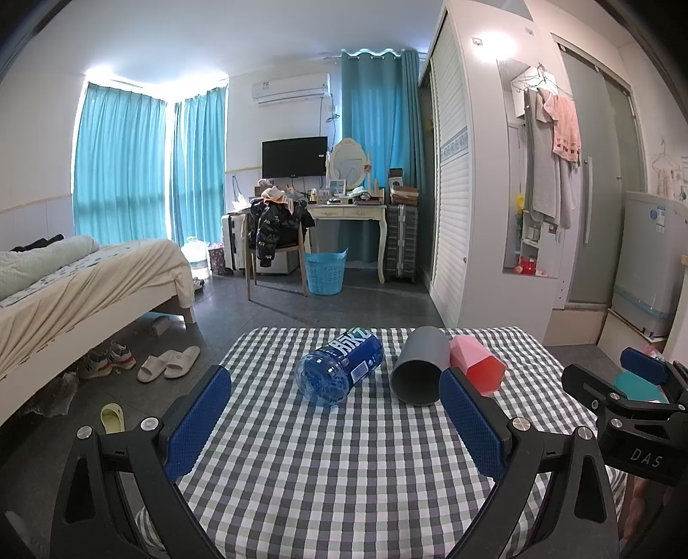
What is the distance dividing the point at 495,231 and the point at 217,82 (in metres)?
3.596

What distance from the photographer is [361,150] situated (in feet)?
7.692

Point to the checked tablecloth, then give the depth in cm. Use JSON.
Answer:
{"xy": [327, 473], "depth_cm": 21.4}

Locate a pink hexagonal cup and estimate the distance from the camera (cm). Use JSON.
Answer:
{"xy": [475, 363], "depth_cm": 28.4}

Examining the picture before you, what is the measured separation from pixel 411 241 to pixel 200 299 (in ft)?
6.277

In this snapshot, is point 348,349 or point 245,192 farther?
point 245,192

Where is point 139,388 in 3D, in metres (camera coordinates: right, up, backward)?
(-0.927, -0.448, -0.954)

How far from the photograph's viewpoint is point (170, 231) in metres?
3.140

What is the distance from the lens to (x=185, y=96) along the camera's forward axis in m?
2.479

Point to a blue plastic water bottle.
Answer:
(342, 366)

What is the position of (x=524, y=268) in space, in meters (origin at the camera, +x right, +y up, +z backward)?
(0.987, 0.140, -1.108)

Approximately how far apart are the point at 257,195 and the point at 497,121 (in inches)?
86.12

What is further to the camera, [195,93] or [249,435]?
[195,93]

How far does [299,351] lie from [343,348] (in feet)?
0.433

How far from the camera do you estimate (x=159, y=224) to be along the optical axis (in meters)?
2.914

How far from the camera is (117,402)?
836 millimetres

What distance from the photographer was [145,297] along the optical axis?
46.66 inches

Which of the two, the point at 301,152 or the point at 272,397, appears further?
the point at 301,152

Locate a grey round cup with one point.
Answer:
(419, 366)

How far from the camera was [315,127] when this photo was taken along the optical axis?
7.912 feet

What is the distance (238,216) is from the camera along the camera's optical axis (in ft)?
8.017
